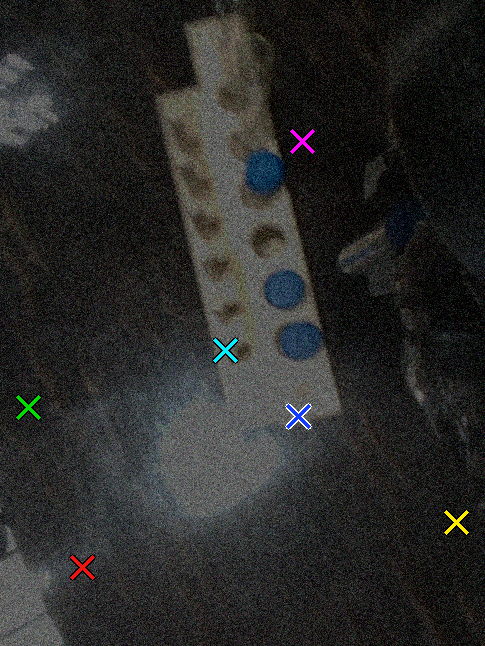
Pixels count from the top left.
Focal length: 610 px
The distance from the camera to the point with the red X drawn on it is 0.403 m.
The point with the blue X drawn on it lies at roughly 0.328 m from the camera.
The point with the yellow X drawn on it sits 0.399 m from the camera.
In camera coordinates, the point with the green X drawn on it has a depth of 0.419 m.
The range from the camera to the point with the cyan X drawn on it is 0.407 m.
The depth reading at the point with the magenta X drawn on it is 0.433 m.
